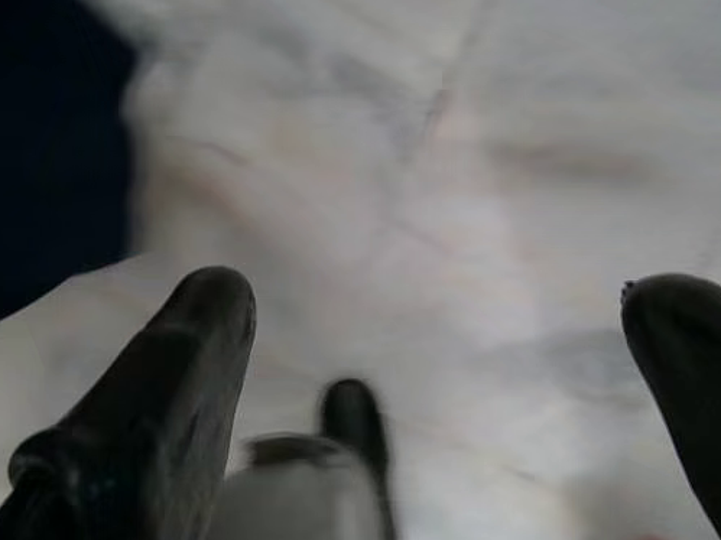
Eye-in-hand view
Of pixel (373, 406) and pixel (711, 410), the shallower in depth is pixel (711, 410).
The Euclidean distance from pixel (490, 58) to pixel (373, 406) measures 40.7 centimetres.
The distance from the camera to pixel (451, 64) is 65.1 centimetres.
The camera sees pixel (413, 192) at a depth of 64.7 centimetres.
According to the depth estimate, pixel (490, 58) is 64.8 centimetres from the camera.
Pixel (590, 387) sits 61.9 centimetres from the camera.
